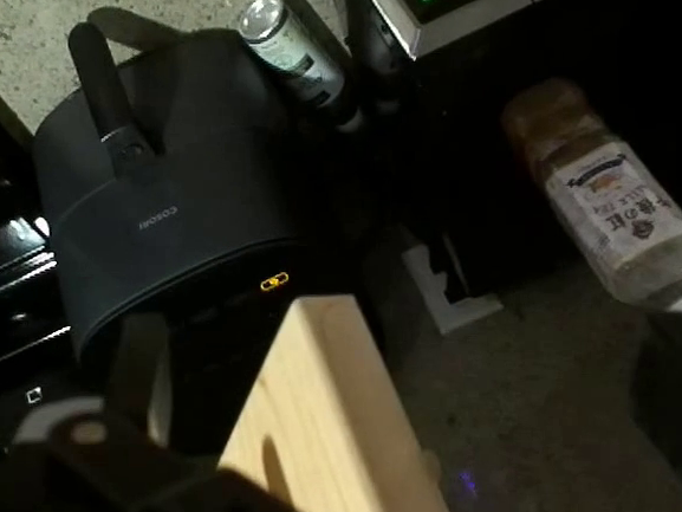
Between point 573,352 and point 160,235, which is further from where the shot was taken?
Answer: point 573,352
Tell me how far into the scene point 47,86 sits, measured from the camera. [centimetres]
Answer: 82.5
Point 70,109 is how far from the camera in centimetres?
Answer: 81.9
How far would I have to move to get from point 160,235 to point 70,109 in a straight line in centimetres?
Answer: 20.8
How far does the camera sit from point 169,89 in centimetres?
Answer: 79.0
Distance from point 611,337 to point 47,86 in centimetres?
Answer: 60.4
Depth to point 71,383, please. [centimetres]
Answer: 81.4
